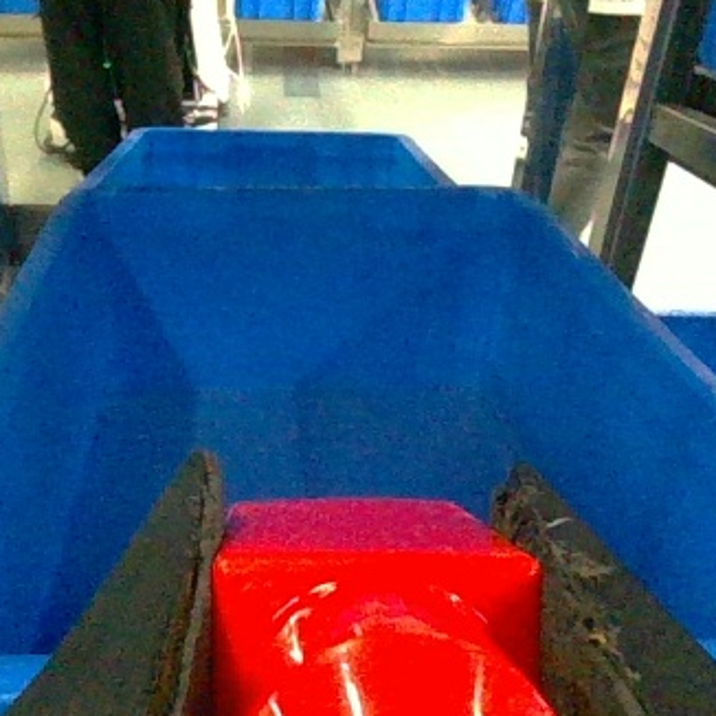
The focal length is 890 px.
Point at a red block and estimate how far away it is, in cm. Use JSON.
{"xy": [374, 618], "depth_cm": 7.4}
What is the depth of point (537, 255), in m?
0.572
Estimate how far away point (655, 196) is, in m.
1.017
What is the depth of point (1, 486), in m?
0.383
